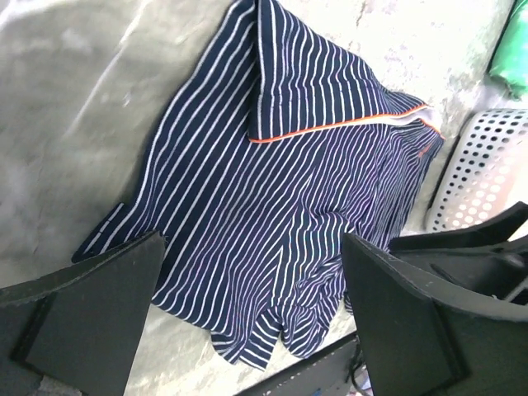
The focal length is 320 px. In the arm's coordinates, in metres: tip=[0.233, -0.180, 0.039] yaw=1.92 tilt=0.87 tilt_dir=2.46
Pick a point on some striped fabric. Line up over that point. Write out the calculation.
Striped fabric: pixel (252, 212)
Where the gripper would land: (211, 215)
Offset right in the image ≈ 0.027 m
Offset up in the image ≈ -0.008 m
Image right, in the arm's axes = (cos(yaw), sin(yaw)) = (cos(1.92), sin(1.92)) = (-0.342, 0.940)
Image up, in the arm's axes = (-sin(yaw), cos(yaw)) = (-0.940, -0.342)
Move = offset right × image right + offset up × image up = 0.027 × (-0.342, 0.940) + (-0.008) × (-0.940, -0.342) = (-0.002, 0.028) m
Goal = tip + move = (0.233, -0.180) + (-0.002, 0.028) = (0.231, -0.152) m
Length of the move = √((-0.002)² + 0.028²) = 0.028 m
Lined up already (within 0.02 m)? 0.028 ≥ 0.02, so no
